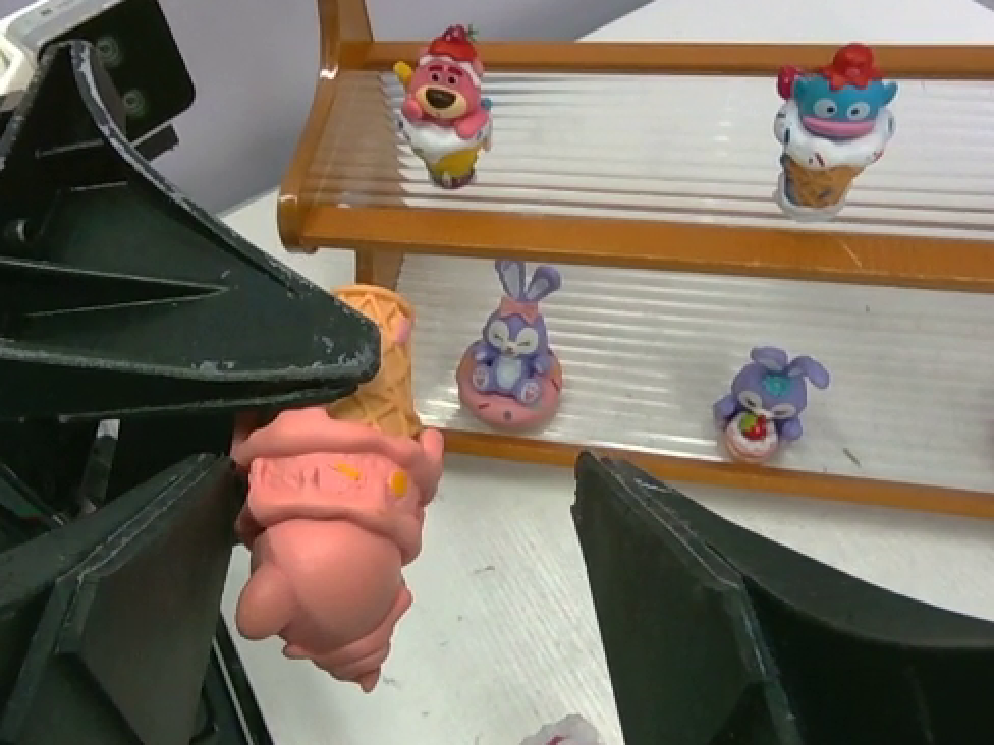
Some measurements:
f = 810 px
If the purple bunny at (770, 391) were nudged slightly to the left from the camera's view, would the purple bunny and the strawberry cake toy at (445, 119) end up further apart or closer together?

closer together

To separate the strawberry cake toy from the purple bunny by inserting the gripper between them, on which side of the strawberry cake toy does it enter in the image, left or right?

right

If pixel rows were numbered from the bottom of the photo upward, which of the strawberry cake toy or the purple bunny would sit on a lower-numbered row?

the purple bunny

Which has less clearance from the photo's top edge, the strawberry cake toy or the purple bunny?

the strawberry cake toy

